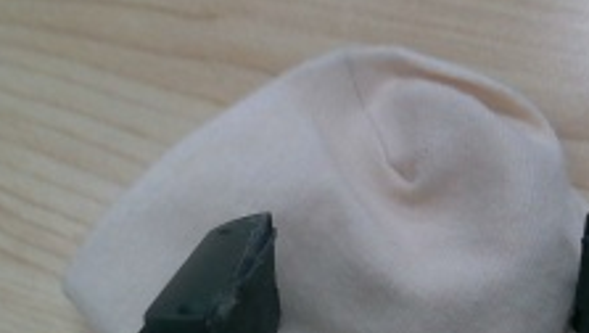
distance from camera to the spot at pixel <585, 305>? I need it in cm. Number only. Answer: 8.3
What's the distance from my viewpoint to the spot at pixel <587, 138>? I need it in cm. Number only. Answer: 12.5
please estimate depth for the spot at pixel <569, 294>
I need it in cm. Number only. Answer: 8.8
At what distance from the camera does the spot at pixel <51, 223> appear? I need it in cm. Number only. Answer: 14.1
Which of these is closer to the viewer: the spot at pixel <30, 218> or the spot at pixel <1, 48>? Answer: spot at pixel <30, 218>
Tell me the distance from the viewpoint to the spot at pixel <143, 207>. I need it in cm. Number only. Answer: 11.5
